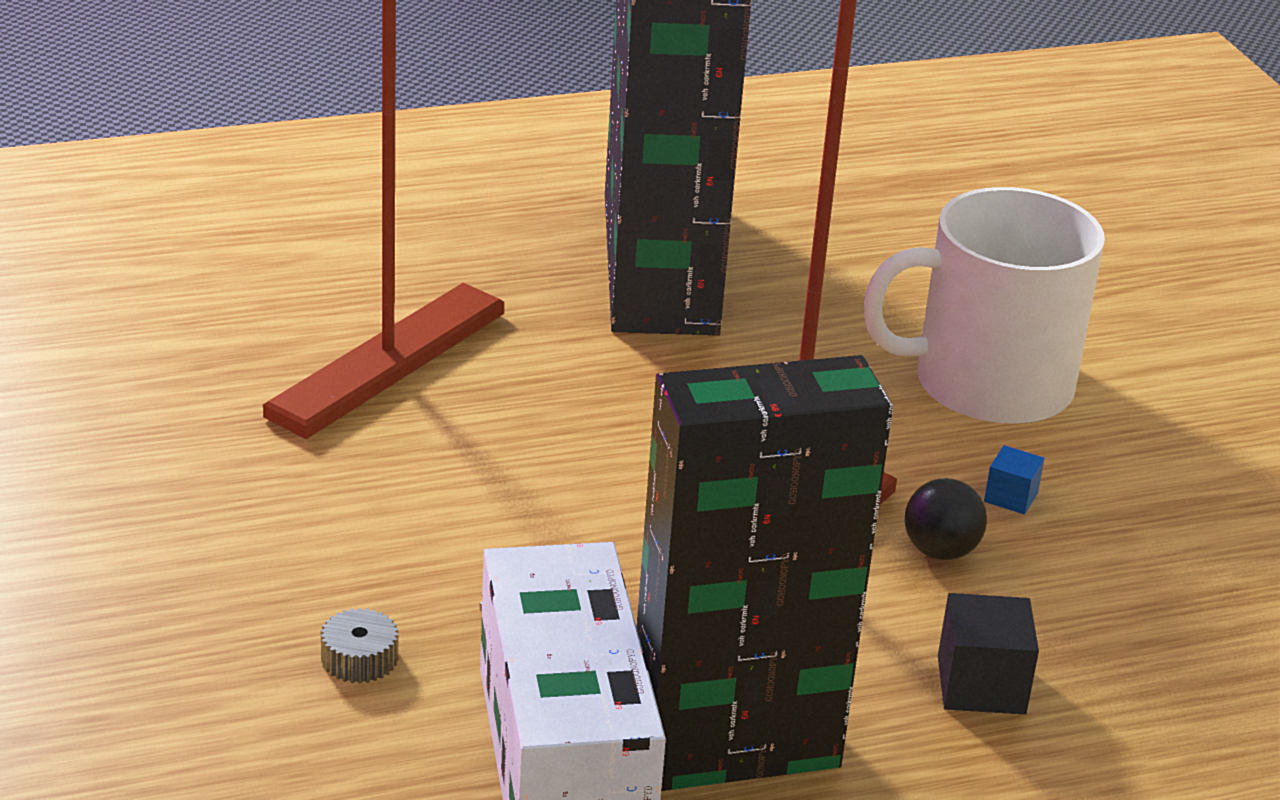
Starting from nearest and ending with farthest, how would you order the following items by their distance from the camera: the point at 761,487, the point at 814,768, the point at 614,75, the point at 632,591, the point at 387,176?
the point at 761,487 < the point at 814,768 < the point at 632,591 < the point at 387,176 < the point at 614,75

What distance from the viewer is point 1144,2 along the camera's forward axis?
3.548 m

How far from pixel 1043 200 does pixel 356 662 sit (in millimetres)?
466

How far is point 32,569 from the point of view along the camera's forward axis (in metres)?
1.137

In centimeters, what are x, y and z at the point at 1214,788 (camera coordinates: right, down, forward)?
(25.1, 17.0, 106.1)

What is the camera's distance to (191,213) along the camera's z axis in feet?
4.652

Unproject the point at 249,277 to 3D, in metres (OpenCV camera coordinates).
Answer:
(-0.219, -0.069, 1.363)

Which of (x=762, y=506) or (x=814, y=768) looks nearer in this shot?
(x=762, y=506)

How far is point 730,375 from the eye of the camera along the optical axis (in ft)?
3.147

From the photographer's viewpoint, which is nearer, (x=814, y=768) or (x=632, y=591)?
(x=814, y=768)

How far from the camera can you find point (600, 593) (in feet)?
3.398

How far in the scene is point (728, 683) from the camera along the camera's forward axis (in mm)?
1011

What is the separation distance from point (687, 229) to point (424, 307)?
15.1 centimetres

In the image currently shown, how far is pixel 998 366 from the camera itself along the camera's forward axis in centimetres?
126.8

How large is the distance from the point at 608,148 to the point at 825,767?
49.8 centimetres

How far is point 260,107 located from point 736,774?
220.1cm

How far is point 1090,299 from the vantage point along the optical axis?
1271mm
